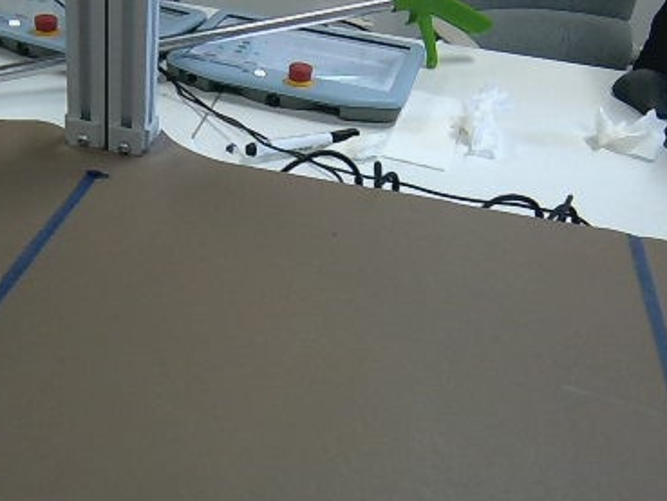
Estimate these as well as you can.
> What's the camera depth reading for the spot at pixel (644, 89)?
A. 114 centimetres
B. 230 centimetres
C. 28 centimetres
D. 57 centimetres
A
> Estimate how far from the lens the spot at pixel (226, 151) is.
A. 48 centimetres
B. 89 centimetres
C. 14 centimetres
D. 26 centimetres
B
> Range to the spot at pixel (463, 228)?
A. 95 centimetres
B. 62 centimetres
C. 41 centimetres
B
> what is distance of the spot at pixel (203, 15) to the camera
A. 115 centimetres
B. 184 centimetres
A
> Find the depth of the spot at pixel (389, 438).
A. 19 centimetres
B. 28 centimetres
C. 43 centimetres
C
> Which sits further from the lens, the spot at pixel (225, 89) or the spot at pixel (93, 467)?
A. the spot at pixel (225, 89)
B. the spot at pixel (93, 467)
A
